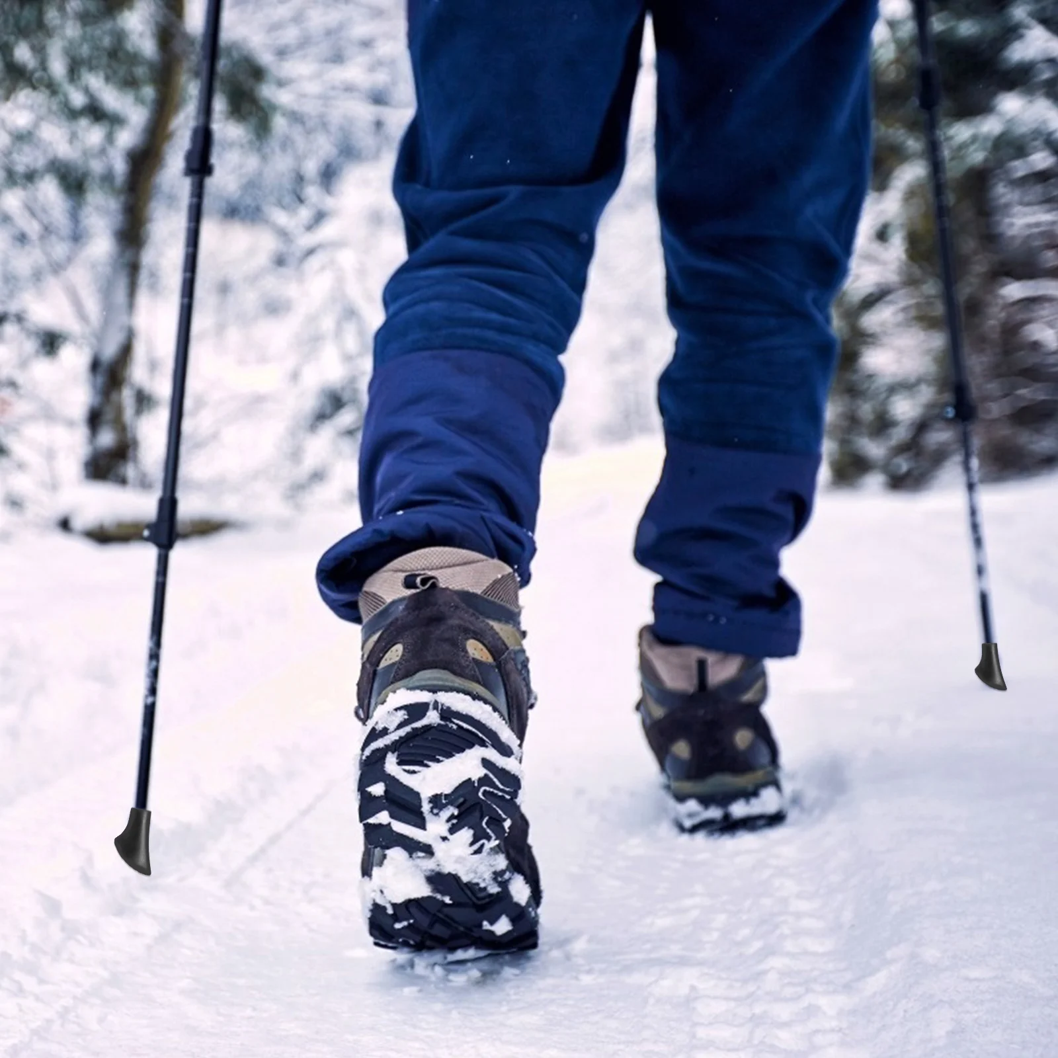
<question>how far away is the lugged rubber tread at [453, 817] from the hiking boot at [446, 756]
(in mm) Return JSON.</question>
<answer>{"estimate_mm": 40}</answer>
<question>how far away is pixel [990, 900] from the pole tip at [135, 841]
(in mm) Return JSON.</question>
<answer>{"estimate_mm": 626}</answer>
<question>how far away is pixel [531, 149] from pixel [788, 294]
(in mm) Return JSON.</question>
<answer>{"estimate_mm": 336}</answer>
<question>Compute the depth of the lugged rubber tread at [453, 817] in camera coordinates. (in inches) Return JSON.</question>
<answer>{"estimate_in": 41.9}</answer>
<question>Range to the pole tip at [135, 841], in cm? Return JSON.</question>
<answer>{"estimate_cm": 124.7}</answer>
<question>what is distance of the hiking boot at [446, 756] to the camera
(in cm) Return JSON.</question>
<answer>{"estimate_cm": 106.1}</answer>
